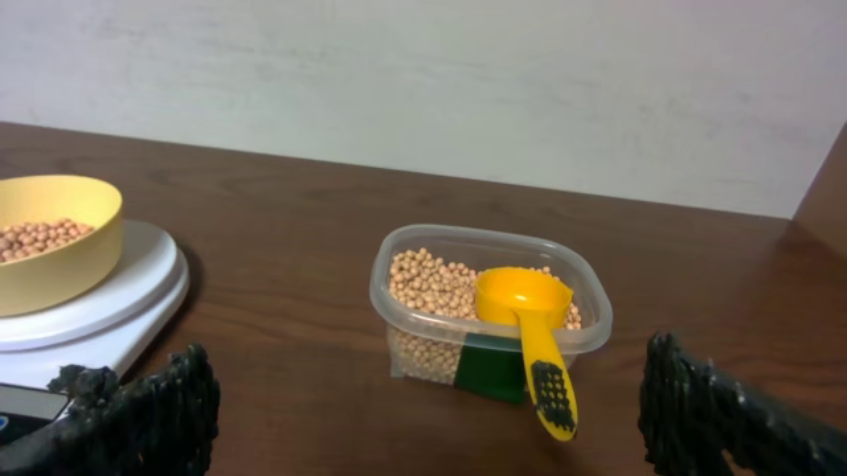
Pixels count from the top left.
[INFO] L/R of the yellow scoop w.r.t. gripper: right
[INFO] the bowl at (50, 277) separation from fingertips: 26.5 cm
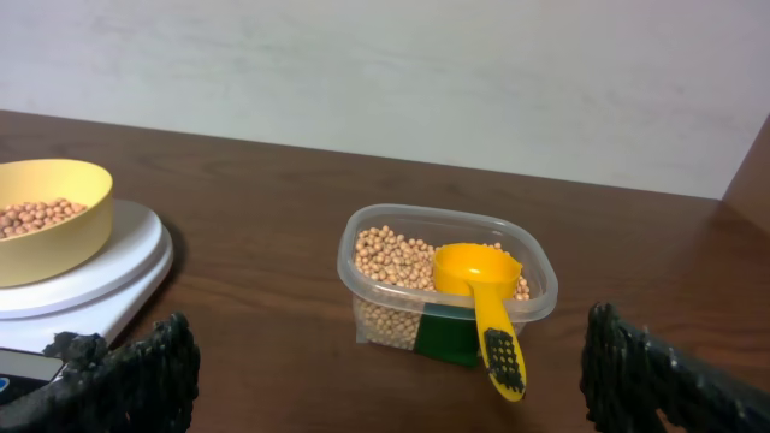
[INFO] L/R of the bowl at (41, 253) w.r.t. gripper: left
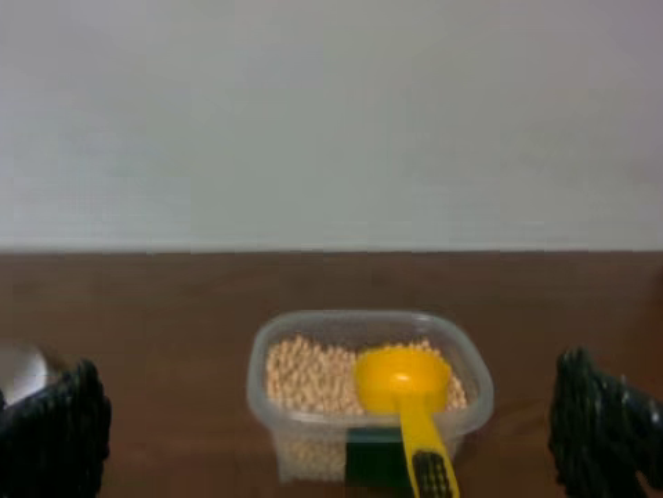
[INFO] L/R of the yellow plastic scoop at (401, 374) w.r.t. gripper: right
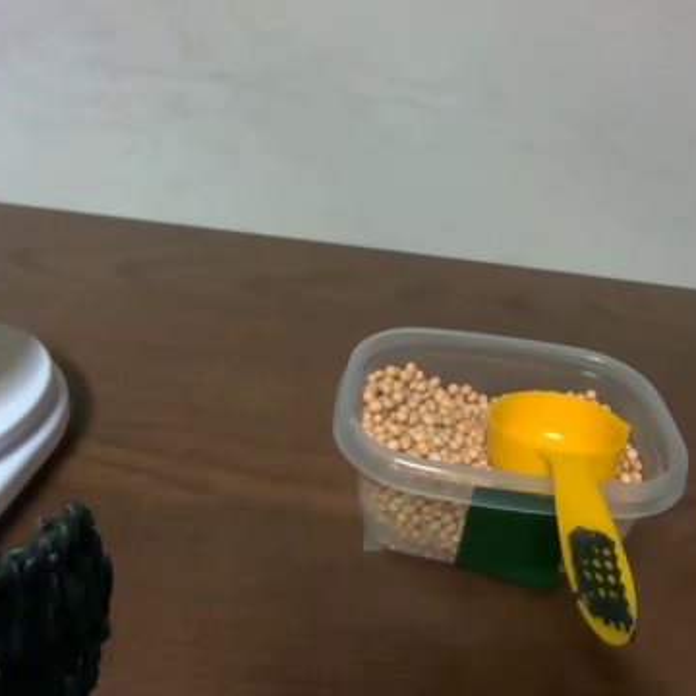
[INFO] L/R of the yellow scoop w.r.t. gripper: right
